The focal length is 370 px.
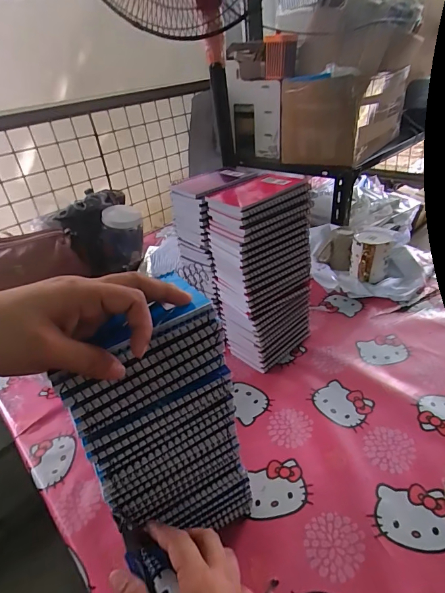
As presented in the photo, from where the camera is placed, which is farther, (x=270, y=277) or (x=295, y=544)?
(x=270, y=277)

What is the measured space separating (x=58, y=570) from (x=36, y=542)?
10.6 centimetres

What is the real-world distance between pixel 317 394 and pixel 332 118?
71.5 cm

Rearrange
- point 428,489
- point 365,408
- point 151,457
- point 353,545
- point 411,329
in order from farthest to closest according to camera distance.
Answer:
1. point 411,329
2. point 365,408
3. point 428,489
4. point 353,545
5. point 151,457

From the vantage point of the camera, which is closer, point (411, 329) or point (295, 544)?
point (295, 544)

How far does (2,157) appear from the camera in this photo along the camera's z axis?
0.865m

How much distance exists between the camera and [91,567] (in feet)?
1.324

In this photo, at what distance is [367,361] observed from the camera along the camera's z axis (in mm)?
613

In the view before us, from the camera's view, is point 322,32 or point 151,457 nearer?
point 151,457

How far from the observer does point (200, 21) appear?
750 millimetres

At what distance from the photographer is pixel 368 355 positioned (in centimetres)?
62.4

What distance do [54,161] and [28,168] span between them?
69mm

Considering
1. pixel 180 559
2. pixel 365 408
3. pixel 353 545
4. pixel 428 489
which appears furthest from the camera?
pixel 365 408

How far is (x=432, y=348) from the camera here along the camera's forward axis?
62.5 cm

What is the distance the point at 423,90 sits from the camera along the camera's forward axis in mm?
1264

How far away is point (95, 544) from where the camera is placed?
0.422m

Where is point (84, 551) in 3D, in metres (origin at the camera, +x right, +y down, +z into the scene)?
(-0.157, 0.292, 0.419)

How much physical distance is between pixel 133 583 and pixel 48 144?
37.84 inches

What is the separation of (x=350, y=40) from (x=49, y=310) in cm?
102.1

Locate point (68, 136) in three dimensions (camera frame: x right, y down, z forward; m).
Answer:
(-0.400, -0.418, 0.958)

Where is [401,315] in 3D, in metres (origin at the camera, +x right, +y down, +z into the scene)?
(0.340, 0.037, 0.700)

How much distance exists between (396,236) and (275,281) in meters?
0.452

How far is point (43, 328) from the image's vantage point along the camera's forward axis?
0.745 feet
